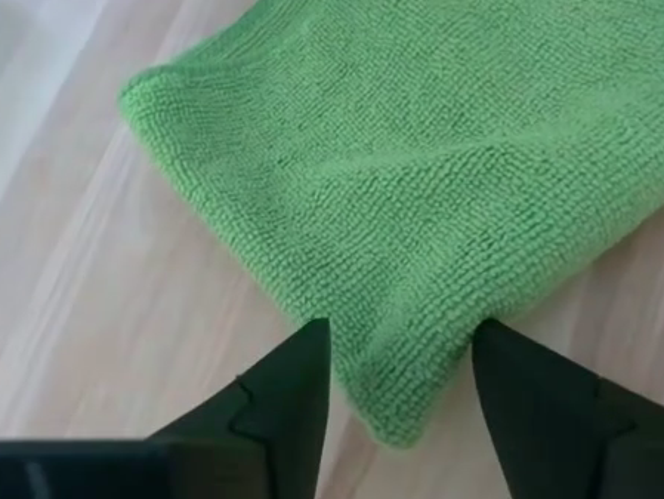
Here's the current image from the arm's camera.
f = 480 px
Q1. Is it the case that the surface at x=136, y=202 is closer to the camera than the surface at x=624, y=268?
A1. Nope.

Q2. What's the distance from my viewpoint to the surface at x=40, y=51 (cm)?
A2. 24.3 centimeters.

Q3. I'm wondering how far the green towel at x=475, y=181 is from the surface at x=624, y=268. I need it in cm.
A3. 4.4 centimeters.

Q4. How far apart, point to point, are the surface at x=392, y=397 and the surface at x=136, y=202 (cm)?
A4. 12.8 centimeters.

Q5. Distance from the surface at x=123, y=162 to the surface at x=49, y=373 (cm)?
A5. 8.3 centimeters.

